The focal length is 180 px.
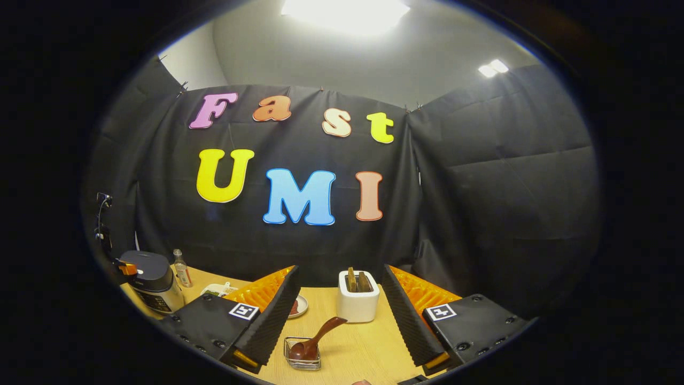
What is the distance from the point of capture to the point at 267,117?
2.759ft

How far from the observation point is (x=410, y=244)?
3.037 feet

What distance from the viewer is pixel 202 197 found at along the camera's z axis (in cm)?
67.5

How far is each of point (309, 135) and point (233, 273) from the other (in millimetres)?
964

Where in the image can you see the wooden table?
(352, 342)

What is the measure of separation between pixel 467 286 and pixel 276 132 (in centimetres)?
140.2

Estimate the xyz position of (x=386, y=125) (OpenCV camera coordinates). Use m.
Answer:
(0.298, -0.556, 1.081)

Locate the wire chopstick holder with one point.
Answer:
(308, 367)

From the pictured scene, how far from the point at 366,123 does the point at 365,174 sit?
1.364ft

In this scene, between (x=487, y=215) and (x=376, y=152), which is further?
(x=376, y=152)

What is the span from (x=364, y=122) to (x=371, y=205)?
617 millimetres

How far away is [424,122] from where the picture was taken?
1.02 meters

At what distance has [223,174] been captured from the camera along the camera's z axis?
730 millimetres

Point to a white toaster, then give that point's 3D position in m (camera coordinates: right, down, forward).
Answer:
(358, 299), at (0.042, 0.337, 0.403)

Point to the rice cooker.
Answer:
[152,280]

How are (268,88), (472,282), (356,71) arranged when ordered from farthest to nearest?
(356,71)
(268,88)
(472,282)

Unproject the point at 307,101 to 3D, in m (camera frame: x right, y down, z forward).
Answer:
(-0.232, -0.686, 0.937)

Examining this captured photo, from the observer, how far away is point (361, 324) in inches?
15.92

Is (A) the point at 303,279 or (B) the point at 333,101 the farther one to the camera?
(B) the point at 333,101

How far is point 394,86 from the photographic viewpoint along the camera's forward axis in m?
1.55

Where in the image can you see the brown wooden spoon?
(318,338)

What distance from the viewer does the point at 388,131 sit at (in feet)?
3.54
